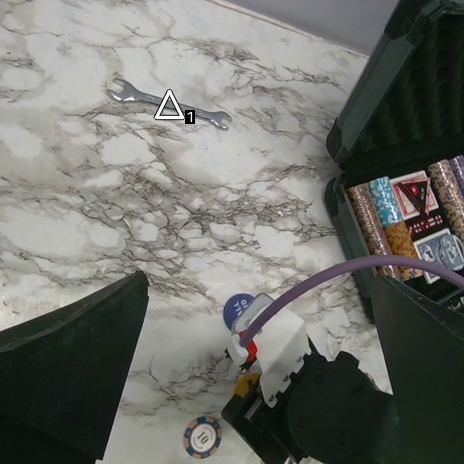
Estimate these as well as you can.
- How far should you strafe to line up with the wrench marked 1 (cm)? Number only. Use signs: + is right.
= -12
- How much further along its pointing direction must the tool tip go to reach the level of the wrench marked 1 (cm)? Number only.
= 34
